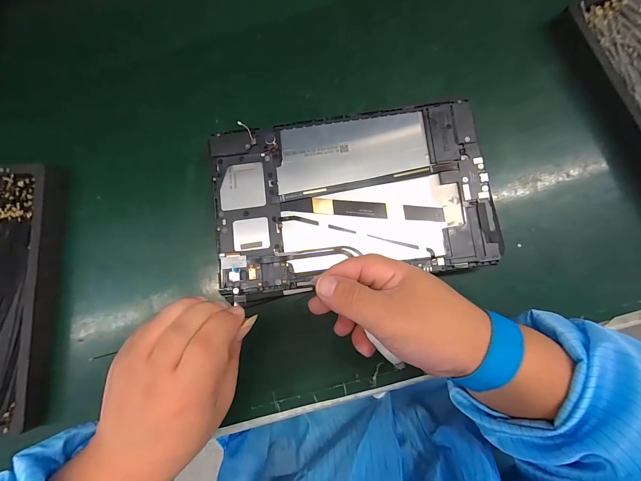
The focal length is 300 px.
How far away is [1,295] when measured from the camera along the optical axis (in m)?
0.29

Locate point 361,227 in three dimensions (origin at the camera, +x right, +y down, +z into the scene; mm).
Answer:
(36, -11, 263)

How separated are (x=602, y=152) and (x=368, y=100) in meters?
0.23

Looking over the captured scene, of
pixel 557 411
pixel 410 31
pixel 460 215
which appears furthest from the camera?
pixel 410 31

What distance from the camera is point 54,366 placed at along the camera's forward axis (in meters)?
0.29

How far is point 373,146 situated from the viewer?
0.896 ft

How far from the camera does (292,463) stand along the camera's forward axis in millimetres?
292

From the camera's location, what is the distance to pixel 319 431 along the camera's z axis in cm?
30.5

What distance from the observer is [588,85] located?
11.20 inches

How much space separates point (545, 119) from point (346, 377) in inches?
12.47

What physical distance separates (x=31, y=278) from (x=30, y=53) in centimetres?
23.5

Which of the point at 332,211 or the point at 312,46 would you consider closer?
the point at 332,211

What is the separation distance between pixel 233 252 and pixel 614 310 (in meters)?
0.34

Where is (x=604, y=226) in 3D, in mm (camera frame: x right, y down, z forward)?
(263, -13, 278)

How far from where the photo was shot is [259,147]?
0.28 metres

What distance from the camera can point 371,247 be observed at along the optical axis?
25.9 cm

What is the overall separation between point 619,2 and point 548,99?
0.340 ft

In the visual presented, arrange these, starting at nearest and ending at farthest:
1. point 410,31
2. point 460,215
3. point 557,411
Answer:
1. point 557,411
2. point 460,215
3. point 410,31

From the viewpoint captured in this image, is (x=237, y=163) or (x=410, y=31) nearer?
(x=237, y=163)

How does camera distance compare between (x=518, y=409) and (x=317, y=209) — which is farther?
(x=317, y=209)

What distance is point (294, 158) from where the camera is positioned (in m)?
0.28

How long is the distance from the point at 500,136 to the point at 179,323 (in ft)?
1.08

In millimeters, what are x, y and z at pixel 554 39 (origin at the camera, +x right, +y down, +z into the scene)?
(228, -196, 293)
